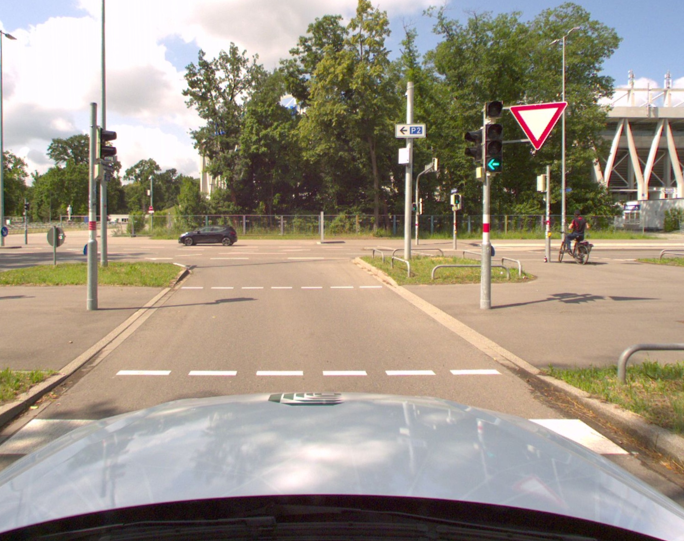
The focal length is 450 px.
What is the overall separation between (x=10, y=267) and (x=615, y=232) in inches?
1873

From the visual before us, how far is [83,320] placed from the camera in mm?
6497

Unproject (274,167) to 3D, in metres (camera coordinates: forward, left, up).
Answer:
(45.92, 7.30, 10.74)

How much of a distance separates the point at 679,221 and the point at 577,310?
5667 centimetres

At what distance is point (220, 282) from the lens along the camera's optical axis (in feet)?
35.7

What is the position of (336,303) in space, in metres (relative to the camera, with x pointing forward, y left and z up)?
(8.48, 0.15, -0.58)

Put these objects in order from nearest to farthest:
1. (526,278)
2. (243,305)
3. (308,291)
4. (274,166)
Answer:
(243,305) → (308,291) → (526,278) → (274,166)

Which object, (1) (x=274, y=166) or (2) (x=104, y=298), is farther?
(1) (x=274, y=166)

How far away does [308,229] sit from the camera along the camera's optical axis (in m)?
42.4

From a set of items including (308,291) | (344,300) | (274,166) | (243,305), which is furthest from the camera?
(274,166)

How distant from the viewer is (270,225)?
47.4 m

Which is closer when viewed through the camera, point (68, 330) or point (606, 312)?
point (68, 330)

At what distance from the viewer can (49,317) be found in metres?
6.66

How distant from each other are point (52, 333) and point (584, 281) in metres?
10.9

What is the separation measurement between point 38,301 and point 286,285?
5107 mm

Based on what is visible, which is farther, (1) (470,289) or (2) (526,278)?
(2) (526,278)

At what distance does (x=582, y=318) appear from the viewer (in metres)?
7.30

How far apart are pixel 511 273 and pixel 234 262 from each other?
8829mm

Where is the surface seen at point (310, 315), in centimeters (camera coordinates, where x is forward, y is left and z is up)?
(742, 57, -71)

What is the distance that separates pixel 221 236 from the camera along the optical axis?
97.9ft

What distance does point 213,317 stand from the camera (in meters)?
7.14

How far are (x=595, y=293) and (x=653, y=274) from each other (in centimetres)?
460

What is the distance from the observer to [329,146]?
36.0m
